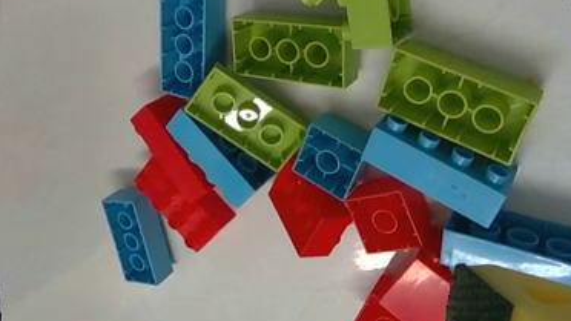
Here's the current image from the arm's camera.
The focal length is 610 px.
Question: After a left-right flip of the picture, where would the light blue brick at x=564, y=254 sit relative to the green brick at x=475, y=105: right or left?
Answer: left

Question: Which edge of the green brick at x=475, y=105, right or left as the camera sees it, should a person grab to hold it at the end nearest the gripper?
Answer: left

